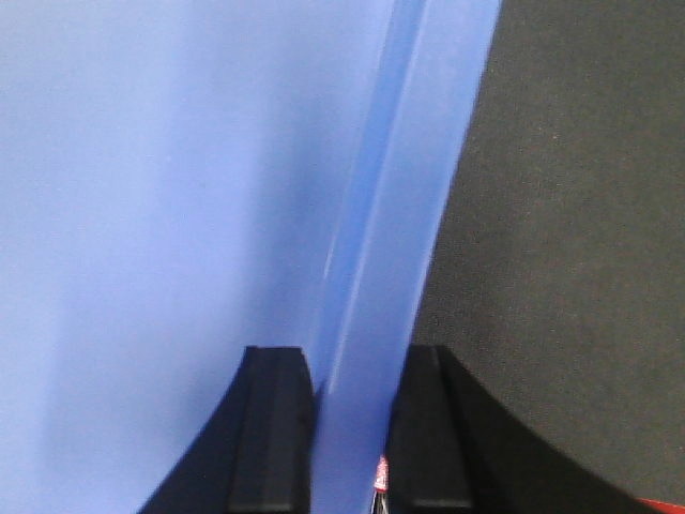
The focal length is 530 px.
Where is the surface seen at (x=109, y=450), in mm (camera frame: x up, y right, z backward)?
(-68, -75, -172)

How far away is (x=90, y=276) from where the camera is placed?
6.57 inches

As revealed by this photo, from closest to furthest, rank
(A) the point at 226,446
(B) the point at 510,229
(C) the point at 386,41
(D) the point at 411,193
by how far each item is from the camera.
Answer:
1. (A) the point at 226,446
2. (D) the point at 411,193
3. (C) the point at 386,41
4. (B) the point at 510,229

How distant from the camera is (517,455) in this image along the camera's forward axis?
73 millimetres

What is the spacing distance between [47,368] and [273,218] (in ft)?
0.279

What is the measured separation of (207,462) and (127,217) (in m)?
0.109

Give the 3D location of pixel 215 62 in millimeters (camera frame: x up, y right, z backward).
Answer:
(55, -39, -165)

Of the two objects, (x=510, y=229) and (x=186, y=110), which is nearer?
(x=186, y=110)

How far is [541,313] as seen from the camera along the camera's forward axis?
0.330 m

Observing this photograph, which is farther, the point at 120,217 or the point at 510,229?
the point at 510,229

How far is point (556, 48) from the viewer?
324 millimetres

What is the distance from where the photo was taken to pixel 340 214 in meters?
0.172

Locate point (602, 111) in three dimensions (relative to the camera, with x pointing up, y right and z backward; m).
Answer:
(0.079, 0.161, -0.329)

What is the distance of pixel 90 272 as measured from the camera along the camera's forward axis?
16.7cm

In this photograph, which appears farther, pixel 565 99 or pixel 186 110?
pixel 565 99

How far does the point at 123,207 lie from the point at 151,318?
0.036 m

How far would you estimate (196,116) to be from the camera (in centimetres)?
16.6

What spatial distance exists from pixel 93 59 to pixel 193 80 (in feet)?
0.097

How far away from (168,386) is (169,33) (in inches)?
4.37

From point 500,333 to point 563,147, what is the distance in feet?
0.388

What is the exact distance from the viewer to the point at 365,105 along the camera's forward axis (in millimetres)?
166

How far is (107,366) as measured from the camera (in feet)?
0.559

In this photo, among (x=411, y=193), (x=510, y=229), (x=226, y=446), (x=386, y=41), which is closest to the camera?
(x=226, y=446)
